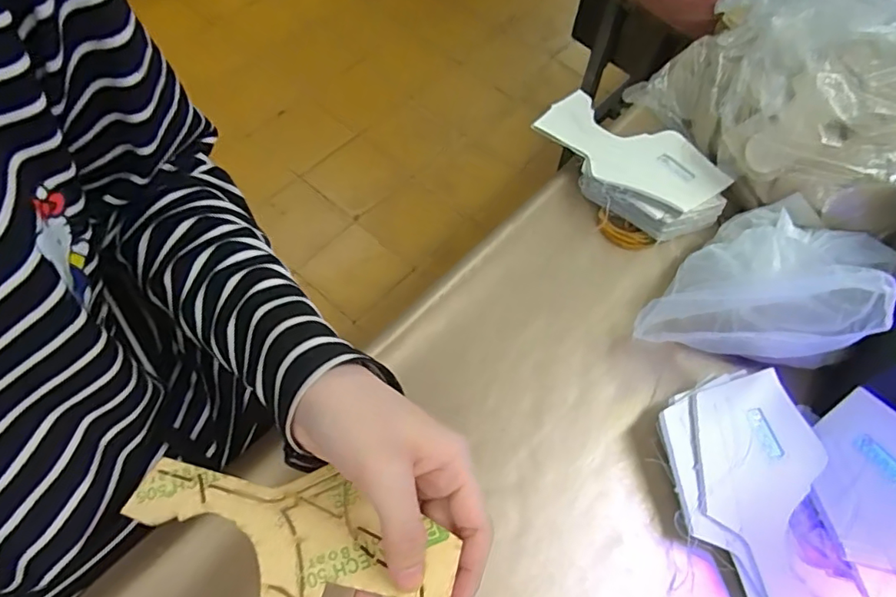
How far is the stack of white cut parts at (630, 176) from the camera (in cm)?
47.4
